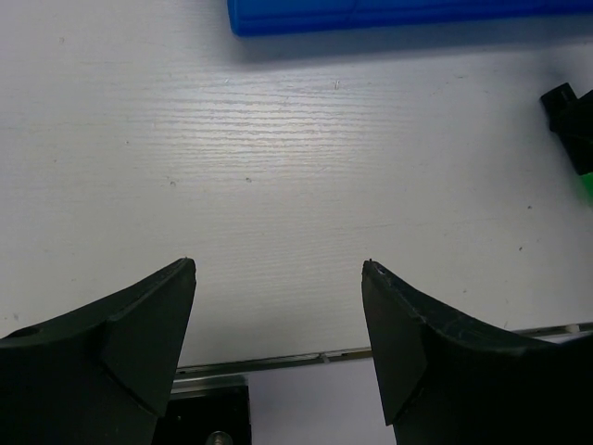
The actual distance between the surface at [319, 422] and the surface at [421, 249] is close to fifteen centimetres.
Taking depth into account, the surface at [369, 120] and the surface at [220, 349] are twenty-one centimetres apart.
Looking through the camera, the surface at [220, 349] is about twenty-seven centimetres away.
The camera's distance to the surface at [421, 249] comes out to twenty-nine centimetres.
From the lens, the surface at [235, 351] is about twenty-seven centimetres away.
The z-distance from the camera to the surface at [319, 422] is twenty-eight centimetres.
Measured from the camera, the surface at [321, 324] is twenty-eight centimetres away.
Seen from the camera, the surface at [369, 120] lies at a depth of twenty-eight centimetres.
